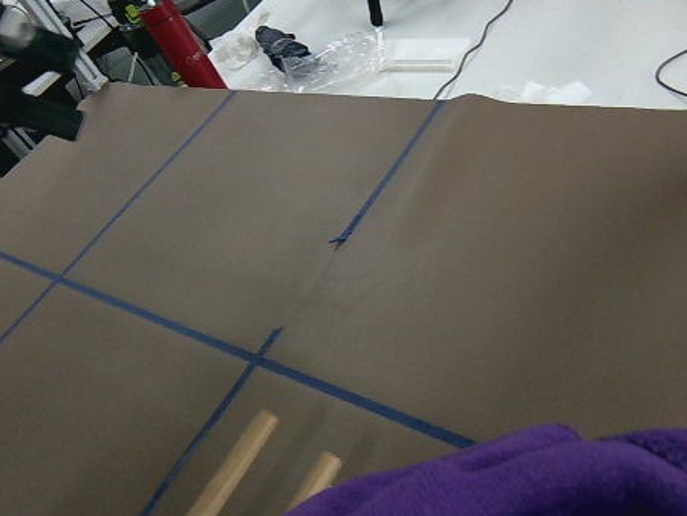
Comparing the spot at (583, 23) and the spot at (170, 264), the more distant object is the spot at (583, 23).
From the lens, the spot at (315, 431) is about 0.623 m away.
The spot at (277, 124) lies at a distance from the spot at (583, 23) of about 0.483 m.
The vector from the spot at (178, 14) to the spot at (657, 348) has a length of 0.994 m.
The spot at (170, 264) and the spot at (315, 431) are 0.355 m apart.
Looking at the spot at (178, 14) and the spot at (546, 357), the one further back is the spot at (178, 14).
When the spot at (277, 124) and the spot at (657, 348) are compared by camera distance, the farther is the spot at (277, 124).
